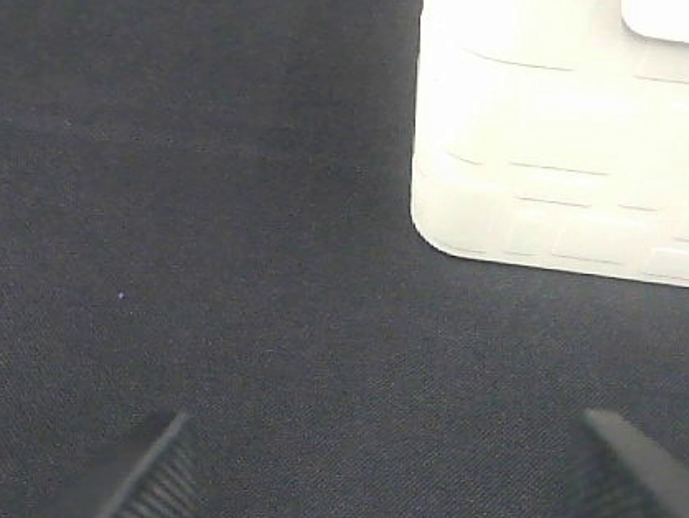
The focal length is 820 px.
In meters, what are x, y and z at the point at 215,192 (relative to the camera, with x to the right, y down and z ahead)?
(-0.074, -0.038, 0.478)

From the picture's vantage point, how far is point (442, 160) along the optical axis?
1.311ft

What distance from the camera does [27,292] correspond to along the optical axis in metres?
0.43

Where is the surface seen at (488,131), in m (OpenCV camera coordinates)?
(0.065, -0.058, 0.370)

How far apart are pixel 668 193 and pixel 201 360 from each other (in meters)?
0.24

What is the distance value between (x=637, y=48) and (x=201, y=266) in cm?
24.4

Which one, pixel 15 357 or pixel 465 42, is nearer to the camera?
pixel 465 42

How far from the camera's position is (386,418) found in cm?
39.4

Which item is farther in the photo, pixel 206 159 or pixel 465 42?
pixel 206 159

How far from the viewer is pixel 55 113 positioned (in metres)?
0.51

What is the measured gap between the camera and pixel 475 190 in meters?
0.41

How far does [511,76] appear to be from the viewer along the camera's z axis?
341 mm

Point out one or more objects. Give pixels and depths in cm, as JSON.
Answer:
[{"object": "white bin", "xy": [595, 137], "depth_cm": 36.1}]

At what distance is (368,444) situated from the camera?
1.266 feet

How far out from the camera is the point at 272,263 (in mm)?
449

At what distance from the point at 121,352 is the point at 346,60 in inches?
10.11

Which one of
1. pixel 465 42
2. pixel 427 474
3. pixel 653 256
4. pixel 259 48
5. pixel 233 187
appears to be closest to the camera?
pixel 465 42

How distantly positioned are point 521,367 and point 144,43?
1.081ft
